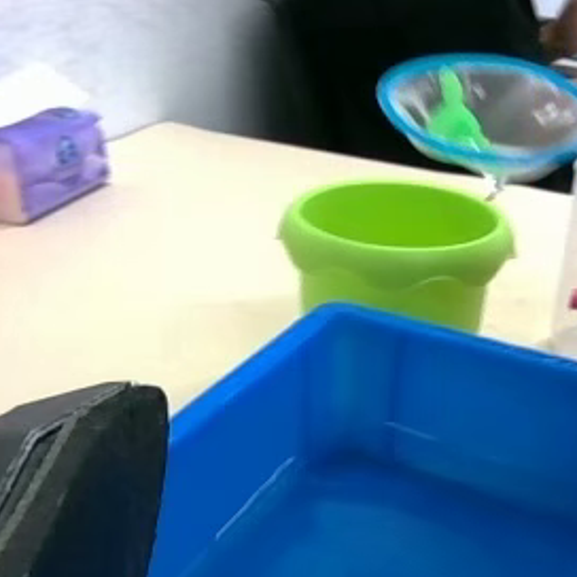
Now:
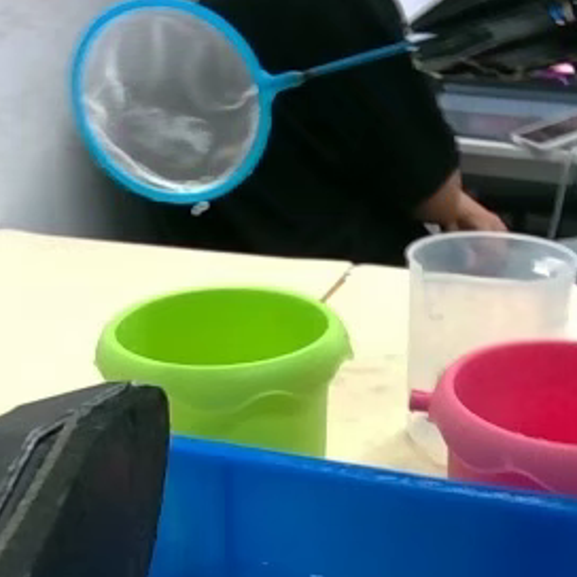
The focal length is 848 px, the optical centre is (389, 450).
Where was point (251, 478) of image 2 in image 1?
[419, 350]
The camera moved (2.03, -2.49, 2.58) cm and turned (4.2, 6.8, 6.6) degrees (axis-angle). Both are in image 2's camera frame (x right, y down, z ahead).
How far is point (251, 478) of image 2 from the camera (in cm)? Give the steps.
In image 1: (419, 350)
Lens distortion: small
With the camera's turn undone = (419, 350) rotated by (-4.2, -6.8, -6.6) degrees = (310, 415)
Shift in y = 415 − 478 = -63 px
Pixels from centre = 415 − 450 = -35 px
Depth = (focal length × move down − pixels from centre × move ahead) / shift = (848 × (-2.49) − (-35) × 2.58) / (-63) = (-2111.52 − (-90.3)) / (-63) = -2021.22 / (-63) = 32.1 cm
